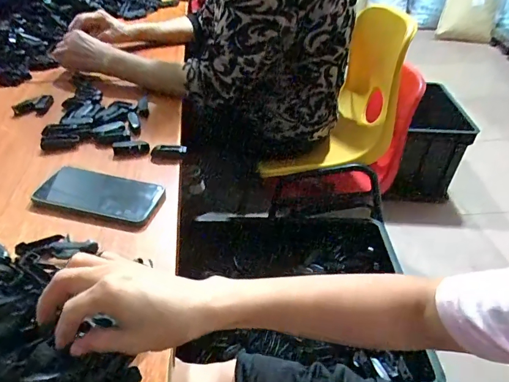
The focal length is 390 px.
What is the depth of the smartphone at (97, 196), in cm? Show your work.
Edge pixels: (42, 183), (157, 206)
Physical size across the line of sight ≈ 15.9 cm
Size in pixels = √((157 - 42)² + (206 - 183)²) = 117 px
Distance from the camera = focal length × physical size / size in pixels = 390 × 15.9 / 117 = 53.0 cm
